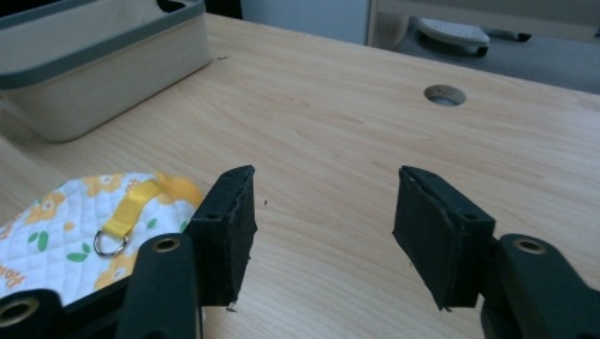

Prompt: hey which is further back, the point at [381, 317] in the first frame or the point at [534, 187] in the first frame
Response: The point at [534, 187] in the first frame lies farther out.

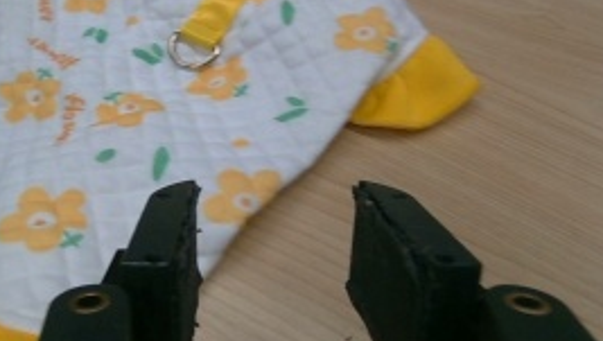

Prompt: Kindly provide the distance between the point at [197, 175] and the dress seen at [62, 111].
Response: Somewhere around 6.9 centimetres.

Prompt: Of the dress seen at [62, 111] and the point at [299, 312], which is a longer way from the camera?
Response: The dress seen at [62, 111], I'd say.

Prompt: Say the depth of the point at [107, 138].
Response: Close to 18.3 centimetres.

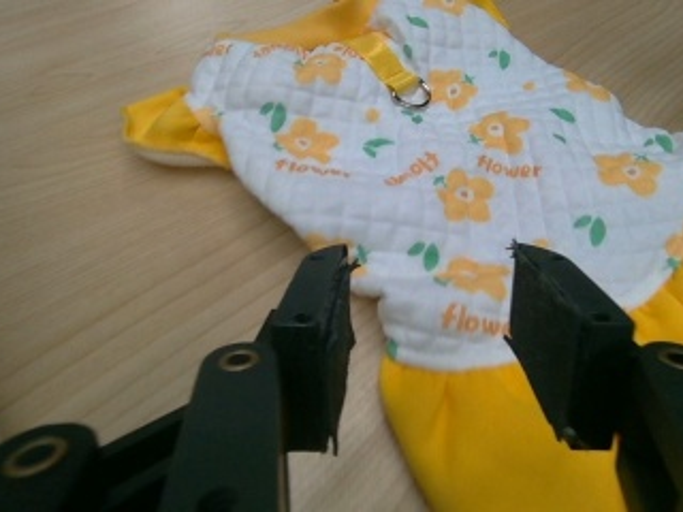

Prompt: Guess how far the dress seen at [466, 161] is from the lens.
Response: I'd estimate 20.6 centimetres.

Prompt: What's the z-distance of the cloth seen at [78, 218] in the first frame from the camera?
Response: About 21.7 centimetres.

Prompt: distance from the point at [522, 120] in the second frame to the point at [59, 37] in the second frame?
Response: Around 21.5 centimetres.

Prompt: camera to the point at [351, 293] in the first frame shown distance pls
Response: It's roughly 21.0 centimetres from the lens.

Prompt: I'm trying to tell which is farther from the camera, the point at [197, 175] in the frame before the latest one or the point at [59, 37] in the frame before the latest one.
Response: The farther one is the point at [59, 37] in the frame before the latest one.

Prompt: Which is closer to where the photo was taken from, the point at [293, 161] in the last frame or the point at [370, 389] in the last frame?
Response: The point at [370, 389] in the last frame, by the look of it.

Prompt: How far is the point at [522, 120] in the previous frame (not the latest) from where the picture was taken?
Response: It's 22.8 centimetres away.

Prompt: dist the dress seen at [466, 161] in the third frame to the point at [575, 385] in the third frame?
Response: Looks like 15.0 centimetres.

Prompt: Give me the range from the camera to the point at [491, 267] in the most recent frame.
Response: Roughly 17.5 centimetres.

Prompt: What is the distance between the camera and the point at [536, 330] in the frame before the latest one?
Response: Its depth is about 6.7 centimetres.

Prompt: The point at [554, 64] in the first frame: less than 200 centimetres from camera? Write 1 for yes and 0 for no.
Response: 1

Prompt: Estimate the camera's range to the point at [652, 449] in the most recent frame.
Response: Around 6.1 centimetres.

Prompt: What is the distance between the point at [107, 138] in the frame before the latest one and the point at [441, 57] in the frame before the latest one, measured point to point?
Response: ~15.0 centimetres

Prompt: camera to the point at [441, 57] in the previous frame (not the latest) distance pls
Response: Approximately 23.2 centimetres.

